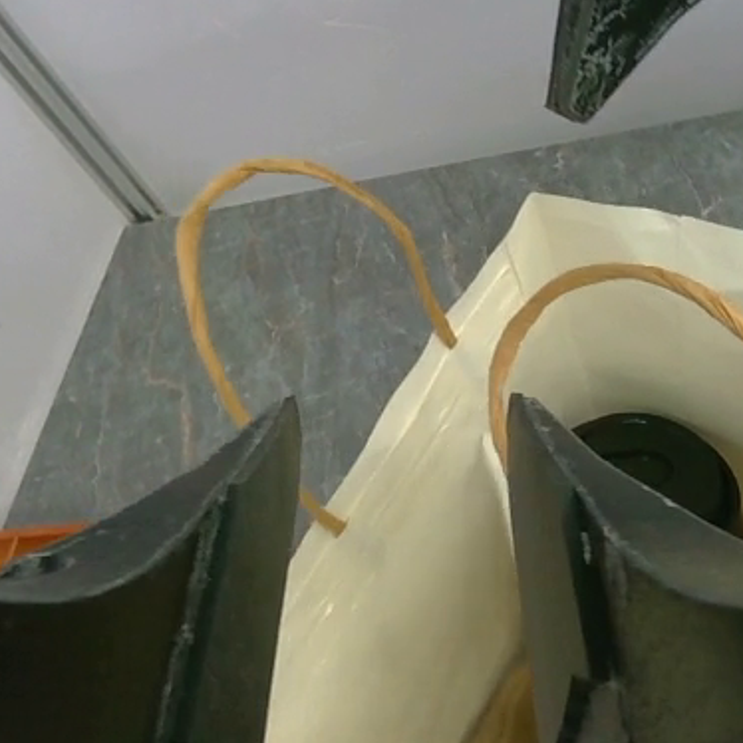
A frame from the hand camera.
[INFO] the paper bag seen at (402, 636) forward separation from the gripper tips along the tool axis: 0.017 m
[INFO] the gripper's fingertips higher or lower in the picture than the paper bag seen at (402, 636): higher
